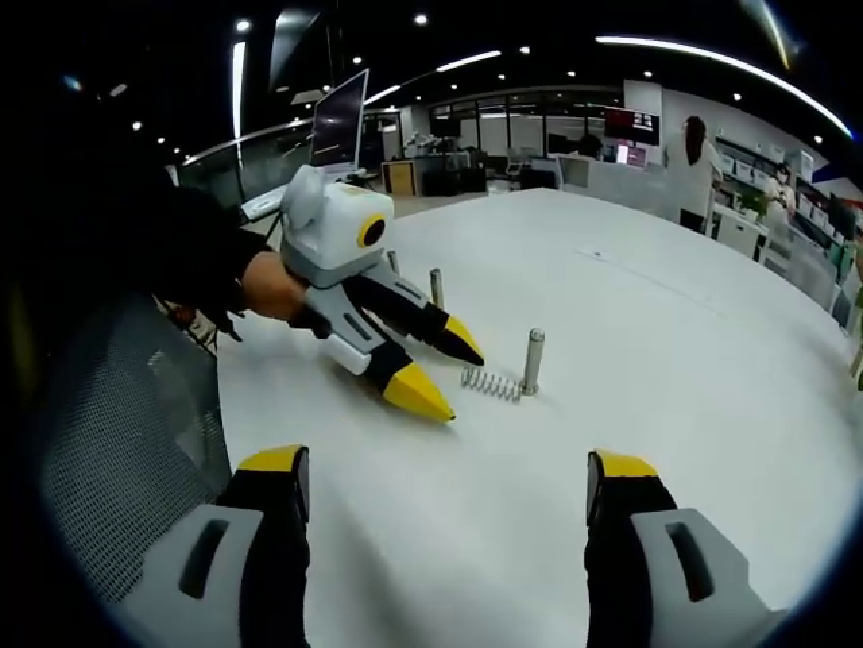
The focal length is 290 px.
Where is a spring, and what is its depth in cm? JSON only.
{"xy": [480, 381], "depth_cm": 24.0}
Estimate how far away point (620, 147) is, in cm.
226.4
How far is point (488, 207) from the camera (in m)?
0.752
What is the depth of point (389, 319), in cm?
25.3
